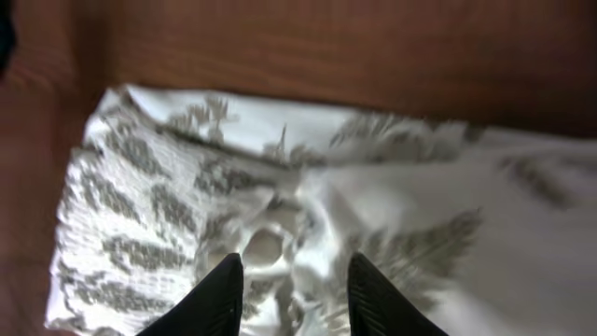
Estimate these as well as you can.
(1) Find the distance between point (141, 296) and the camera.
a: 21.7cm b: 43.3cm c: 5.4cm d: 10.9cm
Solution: a: 21.7cm
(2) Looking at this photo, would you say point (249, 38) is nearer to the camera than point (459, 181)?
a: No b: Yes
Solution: a: No
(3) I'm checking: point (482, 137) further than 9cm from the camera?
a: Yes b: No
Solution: a: Yes
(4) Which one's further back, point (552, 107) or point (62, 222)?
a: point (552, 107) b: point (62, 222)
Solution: b: point (62, 222)
